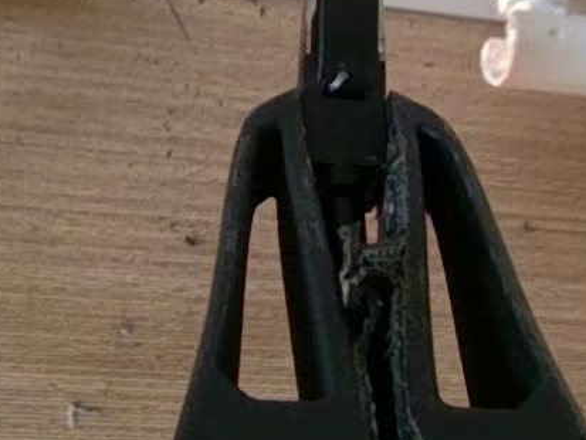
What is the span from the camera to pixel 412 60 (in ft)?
0.626

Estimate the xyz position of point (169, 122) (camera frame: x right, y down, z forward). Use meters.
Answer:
(-0.024, -0.018, 0.173)

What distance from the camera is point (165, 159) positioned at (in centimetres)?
17.0

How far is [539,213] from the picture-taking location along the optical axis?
0.610 ft

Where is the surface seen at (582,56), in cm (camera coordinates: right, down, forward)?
(5.2, -3.0, 16.8)

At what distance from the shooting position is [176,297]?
16.3cm

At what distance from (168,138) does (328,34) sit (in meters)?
0.064

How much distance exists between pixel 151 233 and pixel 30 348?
0.094 feet

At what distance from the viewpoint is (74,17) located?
6.94 inches

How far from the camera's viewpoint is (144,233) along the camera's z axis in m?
0.165

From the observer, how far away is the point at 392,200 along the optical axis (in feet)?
0.345

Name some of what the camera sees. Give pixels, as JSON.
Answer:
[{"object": "ethernet cable", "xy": [341, 46]}]

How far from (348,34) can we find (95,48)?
7.5cm

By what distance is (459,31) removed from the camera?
19.6 cm
